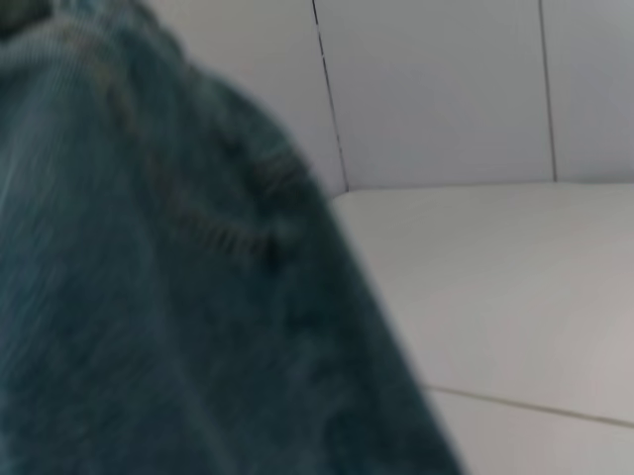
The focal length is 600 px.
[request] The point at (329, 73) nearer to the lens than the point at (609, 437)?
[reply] No
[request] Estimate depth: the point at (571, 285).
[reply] 56.4 centimetres
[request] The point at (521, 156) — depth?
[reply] 90.0 centimetres
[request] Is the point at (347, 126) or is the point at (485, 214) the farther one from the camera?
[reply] The point at (347, 126)
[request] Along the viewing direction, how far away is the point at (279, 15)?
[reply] 92.3 centimetres
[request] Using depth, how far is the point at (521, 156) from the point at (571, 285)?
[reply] 38.1 centimetres
